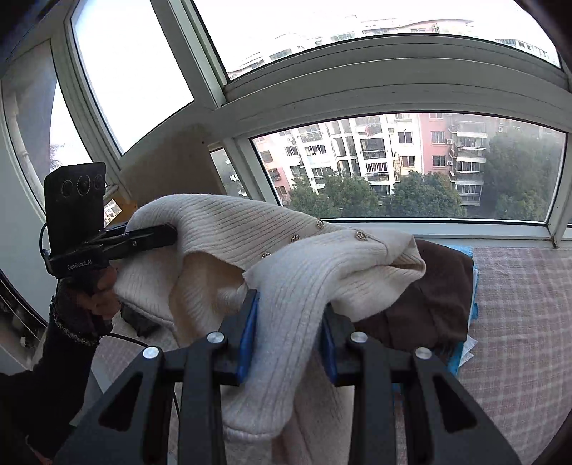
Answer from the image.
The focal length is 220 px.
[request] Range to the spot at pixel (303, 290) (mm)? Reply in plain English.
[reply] The spot at pixel (303, 290) sits 98 mm from the camera.
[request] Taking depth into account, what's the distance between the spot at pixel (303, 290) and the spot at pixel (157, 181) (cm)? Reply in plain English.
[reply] The actual distance between the spot at pixel (303, 290) and the spot at pixel (157, 181) is close to 78.6 cm.
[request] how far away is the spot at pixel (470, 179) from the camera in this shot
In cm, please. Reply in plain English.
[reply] The camera is separated from the spot at pixel (470, 179) by 42.7 cm.
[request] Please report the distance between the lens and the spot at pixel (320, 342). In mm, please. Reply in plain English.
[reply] From the lens, the spot at pixel (320, 342) is about 91 mm away.
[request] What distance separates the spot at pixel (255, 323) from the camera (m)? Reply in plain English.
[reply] The range from the camera to the spot at pixel (255, 323) is 0.097 m.
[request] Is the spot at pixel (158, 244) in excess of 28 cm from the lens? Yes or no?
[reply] No
